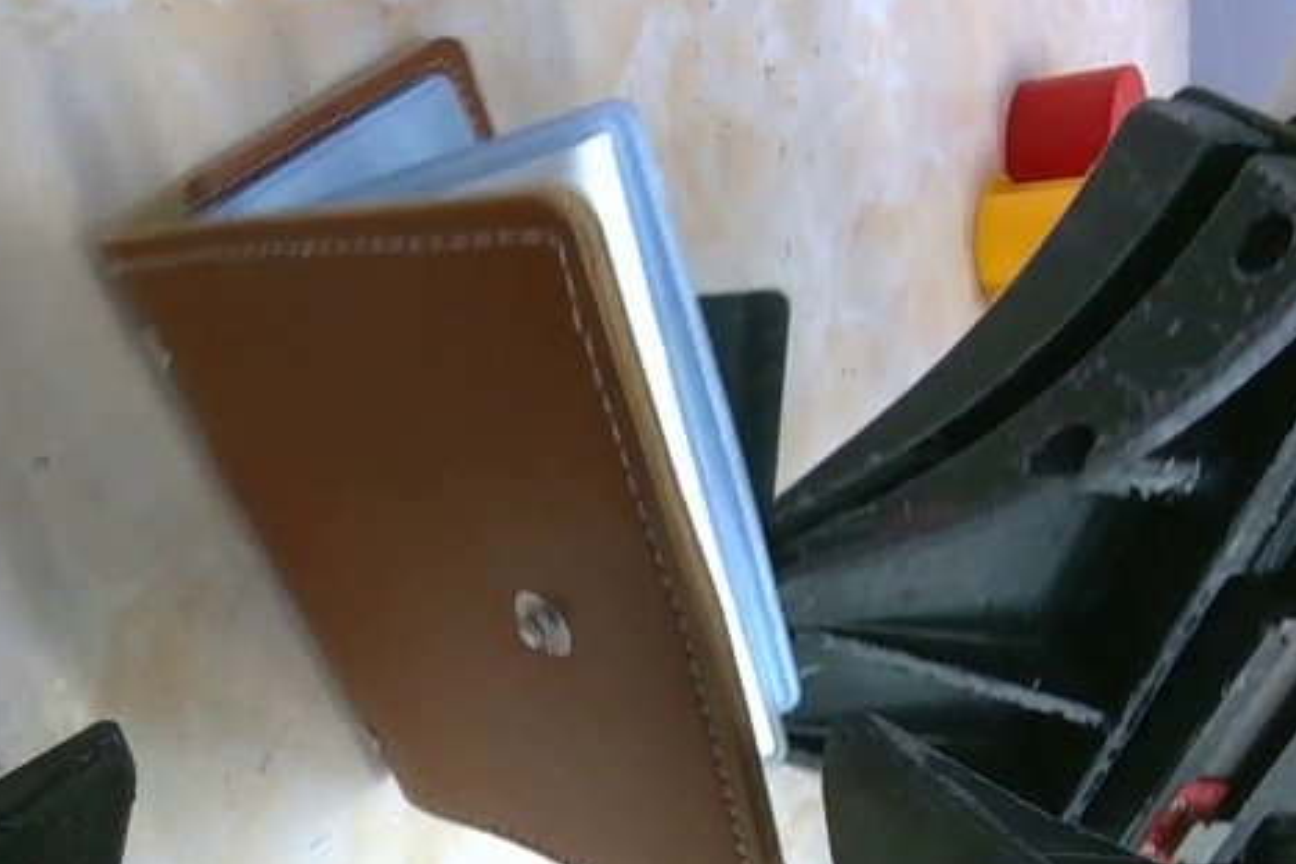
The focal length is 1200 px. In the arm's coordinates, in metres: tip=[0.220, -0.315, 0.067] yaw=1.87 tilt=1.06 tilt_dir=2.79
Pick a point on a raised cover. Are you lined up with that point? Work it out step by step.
Raised cover: at (455, 508)
Spot straight below the gripper: (227, 690)
Gap right in the picture: about -0.006 m, after correcting for the viewing angle (in raw pixels, the point is right of the landing spot)
Gap up in the picture: about 0.029 m
Picture right, in the arm's axes = (cos(yaw), sin(yaw)) = (cos(1.87), sin(1.87)) = (-0.295, 0.956)
Picture up, in the arm's axes = (-sin(yaw), cos(yaw)) = (-0.956, -0.295)
Move = gap right * picture right + gap up * picture up = -0.006 * (-0.295, 0.956) + 0.029 * (-0.956, -0.295) = (-0.026, -0.014) m
Target = tip + move = (0.220, -0.315) + (-0.026, -0.014) = (0.194, -0.329) m
Distance to move = sqrt((-0.026)^2 + (-0.014)^2) = 0.030 m
Lined up (within 0.02 m)? 0.030 >= 0.02, so no
